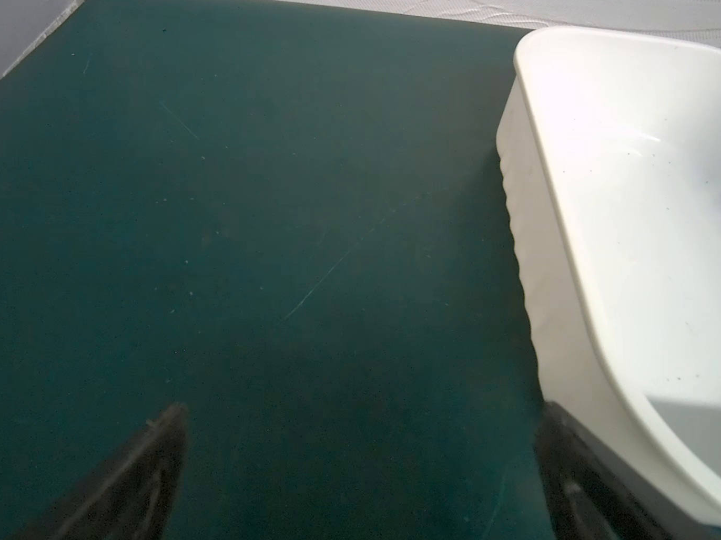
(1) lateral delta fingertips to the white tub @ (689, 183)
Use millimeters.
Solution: 227 mm to the right
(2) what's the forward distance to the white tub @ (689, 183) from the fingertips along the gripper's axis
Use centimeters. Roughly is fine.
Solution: 16 cm
